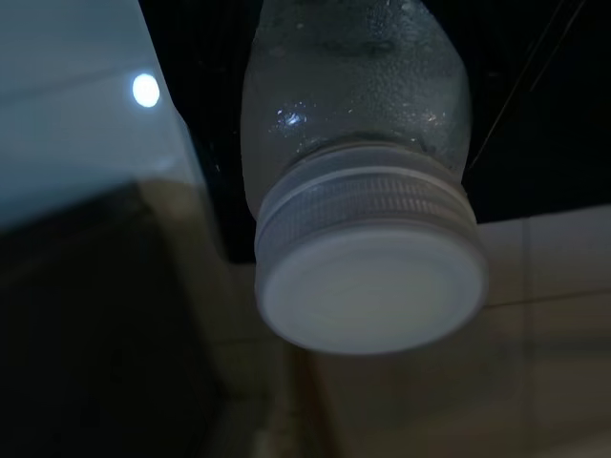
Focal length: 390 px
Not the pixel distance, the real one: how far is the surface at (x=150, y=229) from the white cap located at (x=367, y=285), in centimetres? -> 85 centimetres
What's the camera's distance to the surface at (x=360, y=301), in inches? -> 3 inches
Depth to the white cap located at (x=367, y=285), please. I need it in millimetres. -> 66 millimetres
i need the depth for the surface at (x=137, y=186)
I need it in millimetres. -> 867 millimetres
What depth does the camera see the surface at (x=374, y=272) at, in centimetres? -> 6 centimetres
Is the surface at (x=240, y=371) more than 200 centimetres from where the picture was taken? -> No
